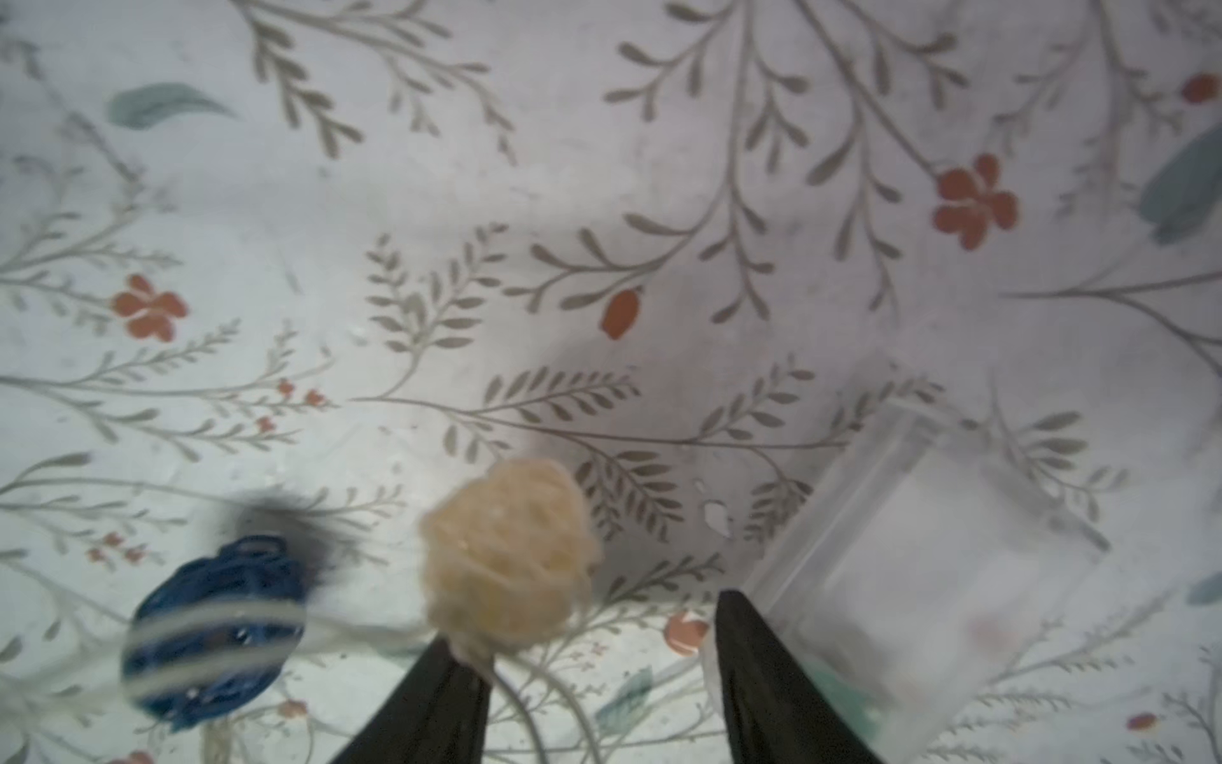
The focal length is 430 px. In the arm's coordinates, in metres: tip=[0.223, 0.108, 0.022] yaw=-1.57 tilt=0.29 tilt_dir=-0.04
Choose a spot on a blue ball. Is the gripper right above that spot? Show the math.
Blue ball: pixel (252, 571)
Where the gripper would land: (607, 573)
Gap right in the image ≈ -0.078 m
Gap up in the image ≈ 0.009 m
Image right, in the arm's axes = (cos(yaw), sin(yaw)) = (cos(-1.57), sin(-1.57)) = (0.001, -1.000)
Image up, in the arm's axes = (-sin(yaw), cos(yaw)) = (1.000, 0.001)
Move = gap right × image right + gap up × image up = -0.078 × (0.001, -1.000) + 0.009 × (1.000, 0.001) = (0.009, 0.078) m
New position = tip + move = (0.223, 0.108) + (0.009, 0.078) = (0.232, 0.186) m
Length of the move = √(0.009² + 0.078²) = 0.079 m
Lined up (within 0.02 m)? 0.079 ≥ 0.02, so no
